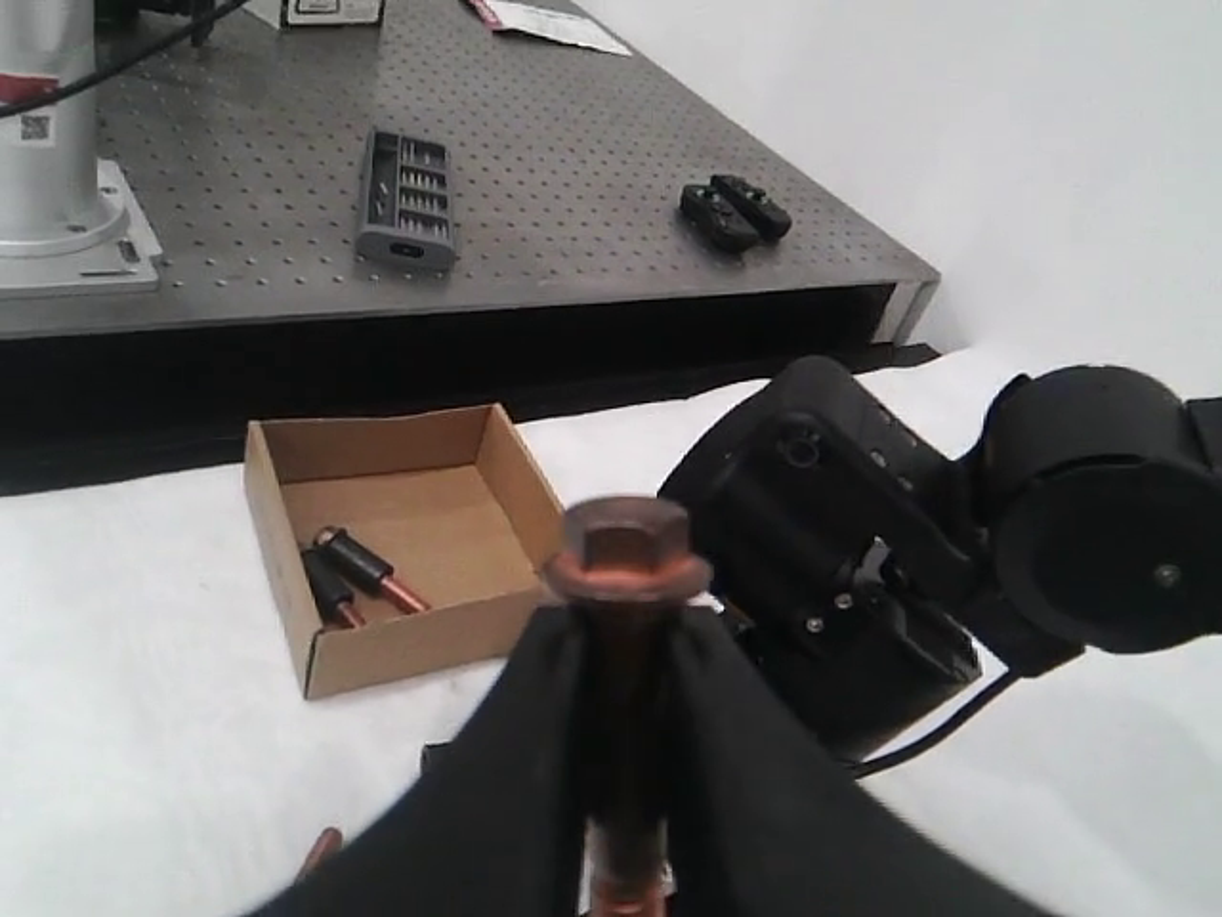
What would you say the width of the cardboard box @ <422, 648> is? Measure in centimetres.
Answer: 15.7 centimetres.
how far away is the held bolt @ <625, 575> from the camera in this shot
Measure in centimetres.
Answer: 10.7 centimetres.
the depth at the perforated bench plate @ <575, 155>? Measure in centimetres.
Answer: 96.5 centimetres.
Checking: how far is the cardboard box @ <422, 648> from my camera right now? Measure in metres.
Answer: 0.460 metres.
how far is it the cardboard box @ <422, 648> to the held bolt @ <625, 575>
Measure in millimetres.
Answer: 378 millimetres.
